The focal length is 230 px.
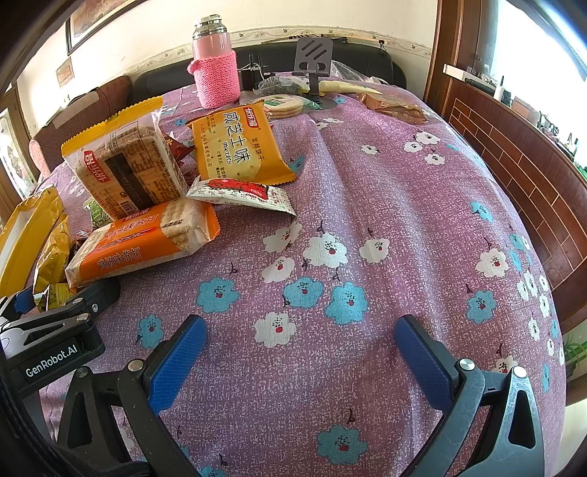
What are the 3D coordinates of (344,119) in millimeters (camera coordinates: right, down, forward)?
(60, -177, 260)

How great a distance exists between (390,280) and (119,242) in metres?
0.162

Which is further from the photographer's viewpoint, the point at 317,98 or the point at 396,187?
the point at 317,98

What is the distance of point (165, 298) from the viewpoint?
120 millimetres

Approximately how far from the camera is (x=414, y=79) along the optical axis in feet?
3.412

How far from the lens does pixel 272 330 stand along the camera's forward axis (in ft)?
0.358

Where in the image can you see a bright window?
[542, 33]

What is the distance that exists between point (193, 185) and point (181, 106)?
39.7 cm

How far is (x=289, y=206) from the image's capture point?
0.156m

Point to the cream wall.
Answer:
(330, 14)

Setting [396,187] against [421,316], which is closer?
[421,316]

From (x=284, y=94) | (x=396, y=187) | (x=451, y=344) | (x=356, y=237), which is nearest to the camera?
(x=451, y=344)

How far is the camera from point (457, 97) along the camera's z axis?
72.7 cm

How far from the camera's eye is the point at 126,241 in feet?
0.337

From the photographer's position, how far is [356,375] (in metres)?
0.093

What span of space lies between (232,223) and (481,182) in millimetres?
222

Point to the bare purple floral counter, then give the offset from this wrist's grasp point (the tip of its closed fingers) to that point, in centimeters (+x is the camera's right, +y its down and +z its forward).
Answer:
[386,205], offset (6.3, -7.1, 2.7)

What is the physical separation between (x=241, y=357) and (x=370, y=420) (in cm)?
7.0

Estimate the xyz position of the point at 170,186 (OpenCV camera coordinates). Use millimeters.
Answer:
(-83, -42, 123)

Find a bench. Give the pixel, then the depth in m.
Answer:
(404,228), 0.143 m

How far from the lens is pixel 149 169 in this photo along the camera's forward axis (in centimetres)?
10.8
